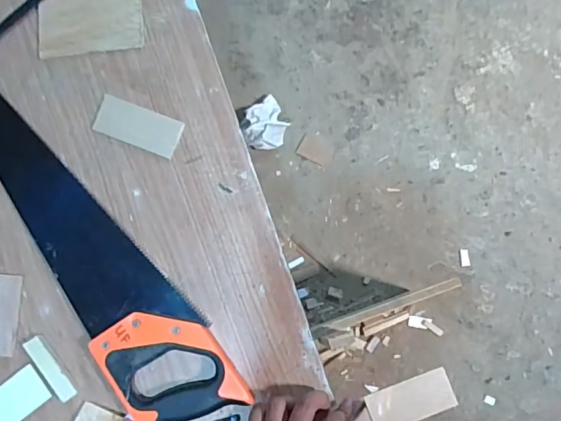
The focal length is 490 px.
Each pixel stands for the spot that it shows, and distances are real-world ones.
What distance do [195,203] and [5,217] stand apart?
8.39 inches

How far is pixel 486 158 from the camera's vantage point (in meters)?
1.337

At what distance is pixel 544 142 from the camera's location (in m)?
1.350

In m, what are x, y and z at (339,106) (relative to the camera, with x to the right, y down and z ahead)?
(0.157, -0.266, 1.379)

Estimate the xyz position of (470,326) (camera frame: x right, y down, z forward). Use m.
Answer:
(0.491, 0.306, 1.241)

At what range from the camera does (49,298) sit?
1.730 ft

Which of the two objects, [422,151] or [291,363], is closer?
[291,363]

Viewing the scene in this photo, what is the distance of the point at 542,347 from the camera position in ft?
4.000

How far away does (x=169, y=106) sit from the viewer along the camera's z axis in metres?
0.574

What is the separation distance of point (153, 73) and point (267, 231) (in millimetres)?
223

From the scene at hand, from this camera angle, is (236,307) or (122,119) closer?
(236,307)

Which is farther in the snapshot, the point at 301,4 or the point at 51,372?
the point at 301,4

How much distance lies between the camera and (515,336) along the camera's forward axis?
123.4 cm

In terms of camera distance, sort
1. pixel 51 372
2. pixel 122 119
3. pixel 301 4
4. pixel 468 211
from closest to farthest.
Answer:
pixel 51 372 < pixel 122 119 < pixel 468 211 < pixel 301 4

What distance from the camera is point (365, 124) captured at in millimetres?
1369

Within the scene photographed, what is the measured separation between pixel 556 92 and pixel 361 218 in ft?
2.042

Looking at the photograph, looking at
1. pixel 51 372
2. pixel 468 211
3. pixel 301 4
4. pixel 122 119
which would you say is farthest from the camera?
pixel 301 4

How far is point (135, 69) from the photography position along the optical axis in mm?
588

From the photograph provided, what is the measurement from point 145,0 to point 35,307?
0.369 meters

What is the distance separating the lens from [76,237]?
0.541 metres

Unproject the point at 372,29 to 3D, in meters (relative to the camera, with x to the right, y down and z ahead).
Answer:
(0.249, -0.477, 1.434)

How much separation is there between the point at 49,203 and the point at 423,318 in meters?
0.965

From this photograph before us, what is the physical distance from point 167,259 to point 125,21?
0.276 meters
